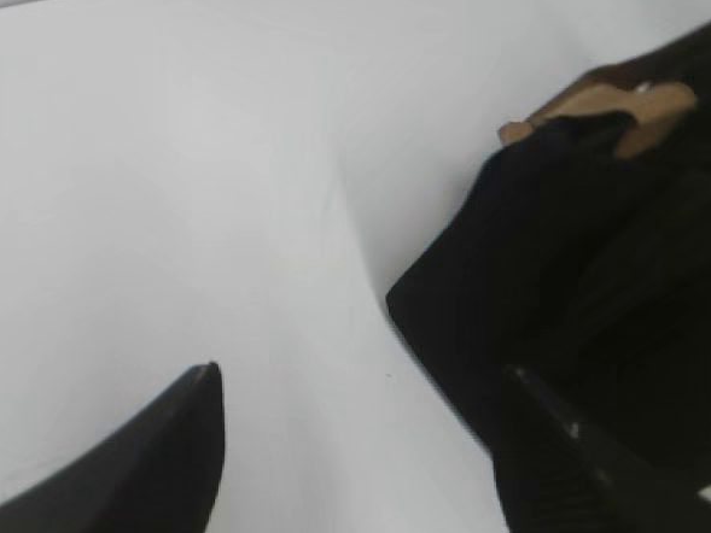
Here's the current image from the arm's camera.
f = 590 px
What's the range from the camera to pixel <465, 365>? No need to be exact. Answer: 319 mm
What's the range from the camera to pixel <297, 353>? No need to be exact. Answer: 336 mm
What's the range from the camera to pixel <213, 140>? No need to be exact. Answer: 392 mm
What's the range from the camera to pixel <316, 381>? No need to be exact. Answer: 330 mm
